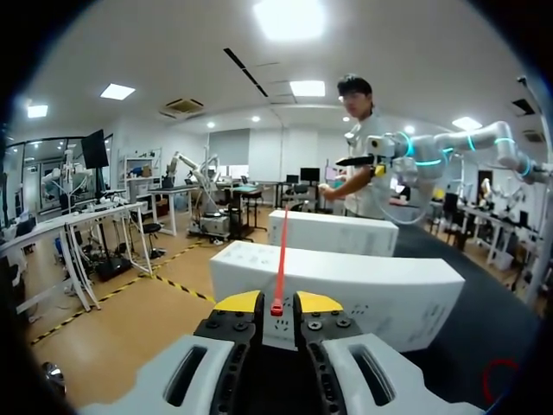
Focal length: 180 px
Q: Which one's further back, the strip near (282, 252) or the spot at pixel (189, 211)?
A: The spot at pixel (189, 211)
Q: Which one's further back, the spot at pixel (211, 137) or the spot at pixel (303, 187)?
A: The spot at pixel (211, 137)
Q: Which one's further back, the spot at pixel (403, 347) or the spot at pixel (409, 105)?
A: The spot at pixel (409, 105)
